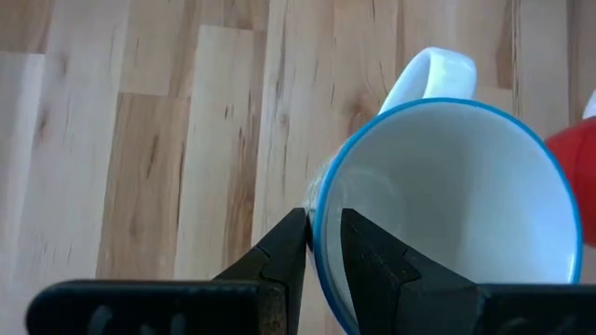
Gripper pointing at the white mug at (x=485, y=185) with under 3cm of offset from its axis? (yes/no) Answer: no
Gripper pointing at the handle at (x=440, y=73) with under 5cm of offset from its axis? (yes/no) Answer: no
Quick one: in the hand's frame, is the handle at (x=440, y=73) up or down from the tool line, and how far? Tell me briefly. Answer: Shift 5.1cm up.
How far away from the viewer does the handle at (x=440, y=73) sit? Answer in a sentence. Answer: The camera sees the handle at (x=440, y=73) at a depth of 10.9cm.
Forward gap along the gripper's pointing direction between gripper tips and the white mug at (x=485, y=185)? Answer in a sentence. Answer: The approach depth from the fingertips to the white mug at (x=485, y=185) is about 0.8cm.
